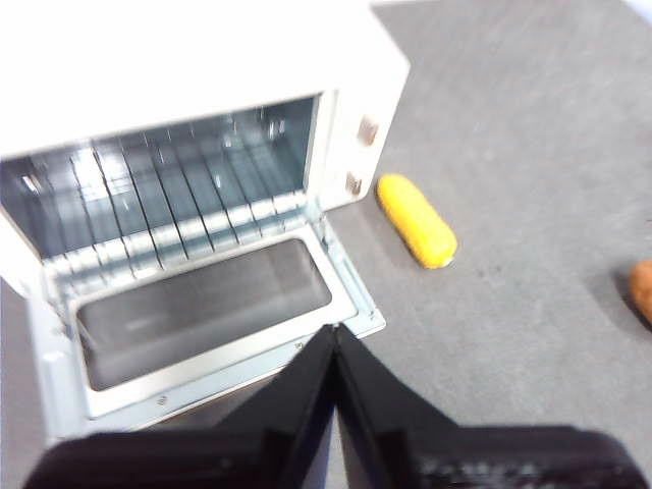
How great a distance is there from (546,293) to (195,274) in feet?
1.29

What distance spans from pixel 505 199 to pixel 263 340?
369 mm

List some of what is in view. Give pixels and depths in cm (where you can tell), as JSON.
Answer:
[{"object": "potato", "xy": [642, 289]}, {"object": "oven door", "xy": [203, 305], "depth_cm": 47.2}]

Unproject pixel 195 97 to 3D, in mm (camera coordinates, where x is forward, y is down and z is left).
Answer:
(331, -105, 99)

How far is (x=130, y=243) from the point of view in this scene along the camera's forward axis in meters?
0.44

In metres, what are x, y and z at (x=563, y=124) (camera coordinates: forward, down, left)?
(0.692, -0.179, -0.342)

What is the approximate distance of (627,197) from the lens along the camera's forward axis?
0.63m

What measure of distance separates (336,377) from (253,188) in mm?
424

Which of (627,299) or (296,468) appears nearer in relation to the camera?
(296,468)

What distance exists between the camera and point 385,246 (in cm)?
53.9

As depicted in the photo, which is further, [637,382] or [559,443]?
[637,382]

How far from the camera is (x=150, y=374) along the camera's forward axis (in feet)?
1.28

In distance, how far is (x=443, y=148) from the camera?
0.64m

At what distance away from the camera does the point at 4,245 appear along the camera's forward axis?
0.36 meters

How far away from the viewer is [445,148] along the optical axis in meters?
0.64

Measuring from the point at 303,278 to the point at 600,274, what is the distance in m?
0.36

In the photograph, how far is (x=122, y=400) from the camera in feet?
1.23

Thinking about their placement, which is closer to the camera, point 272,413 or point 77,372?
point 272,413
